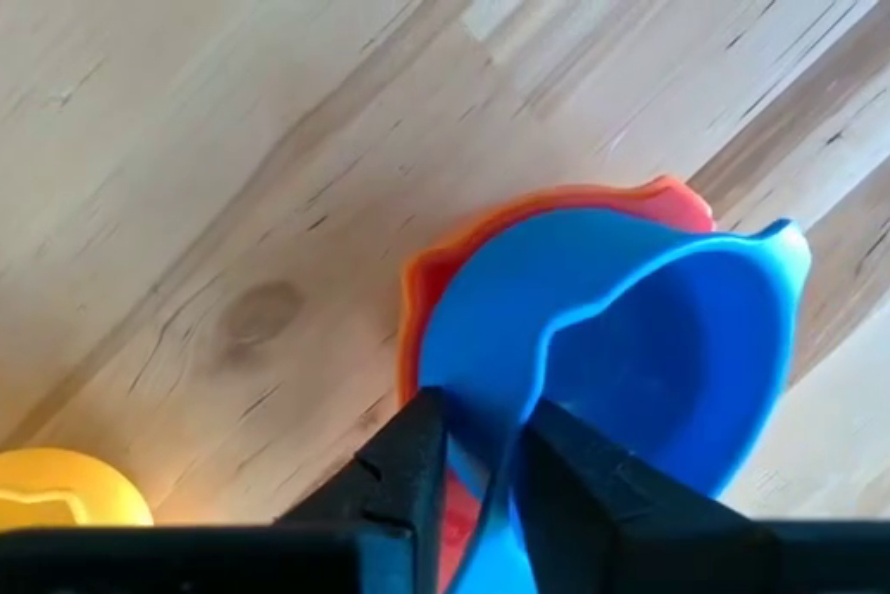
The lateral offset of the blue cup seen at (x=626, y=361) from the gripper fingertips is 1.7 inches right.
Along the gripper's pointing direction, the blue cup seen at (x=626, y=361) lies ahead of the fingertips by 1.5 inches.
